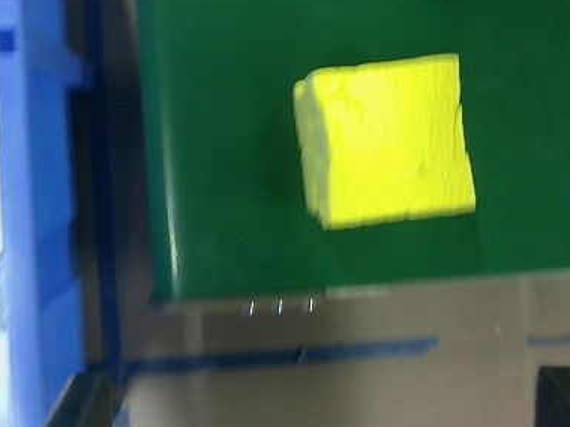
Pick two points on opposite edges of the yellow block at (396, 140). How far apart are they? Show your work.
True size ≈ 7.1 cm
Opposite edges: (302, 152), (463, 132)
Size in the image = √((463 − 302)² + (152 − 132)²) = 162 px
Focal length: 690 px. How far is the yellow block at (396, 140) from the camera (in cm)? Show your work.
Depth = focal length × true size / size in the image = 690 × 7.1 / 162 = 30.2 cm
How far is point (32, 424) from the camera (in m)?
0.258
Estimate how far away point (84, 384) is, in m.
0.132
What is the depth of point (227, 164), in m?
0.323
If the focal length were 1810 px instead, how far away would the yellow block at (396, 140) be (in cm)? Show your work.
Depth = focal length × true size / size in the image = 1810 × 7.1 / 162 = 79.3 cm
